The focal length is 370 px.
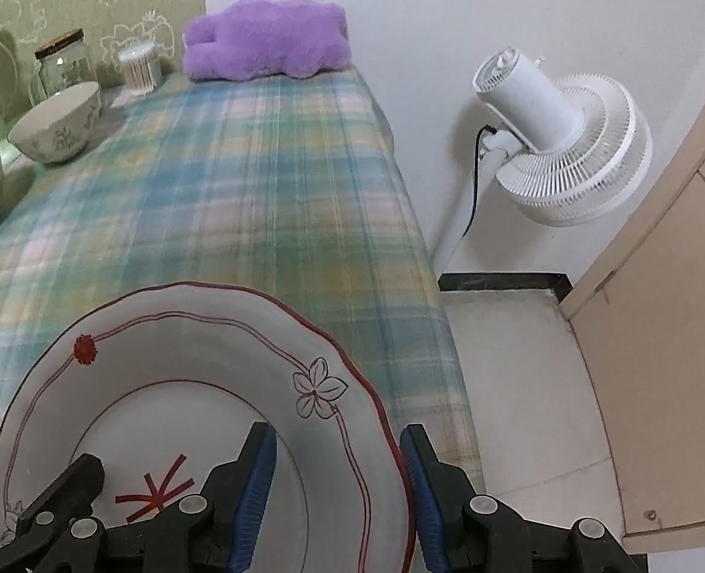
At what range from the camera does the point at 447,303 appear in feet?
3.76

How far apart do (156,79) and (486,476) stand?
1120 millimetres

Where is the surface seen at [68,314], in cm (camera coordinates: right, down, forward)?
(-21.2, 1.3, 21.9)

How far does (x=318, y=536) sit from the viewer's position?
100 millimetres

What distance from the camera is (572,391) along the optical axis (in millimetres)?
1007

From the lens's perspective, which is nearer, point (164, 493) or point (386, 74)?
point (164, 493)

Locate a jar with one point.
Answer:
(64,63)

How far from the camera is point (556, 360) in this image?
1065 mm

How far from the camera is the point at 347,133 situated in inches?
14.39

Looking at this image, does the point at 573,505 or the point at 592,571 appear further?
the point at 573,505

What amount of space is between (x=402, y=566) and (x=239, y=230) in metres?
0.25

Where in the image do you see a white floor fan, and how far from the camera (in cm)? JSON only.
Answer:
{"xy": [562, 137], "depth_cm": 44.4}

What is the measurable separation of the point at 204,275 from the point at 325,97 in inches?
11.40

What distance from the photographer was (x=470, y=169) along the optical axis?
750mm

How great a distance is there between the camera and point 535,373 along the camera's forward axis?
3.401 feet

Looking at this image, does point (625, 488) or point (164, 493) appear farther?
point (625, 488)

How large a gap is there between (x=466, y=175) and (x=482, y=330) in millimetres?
530

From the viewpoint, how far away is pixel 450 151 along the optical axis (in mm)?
709

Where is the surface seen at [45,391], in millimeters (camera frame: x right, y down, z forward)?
(-132, 40, 115)
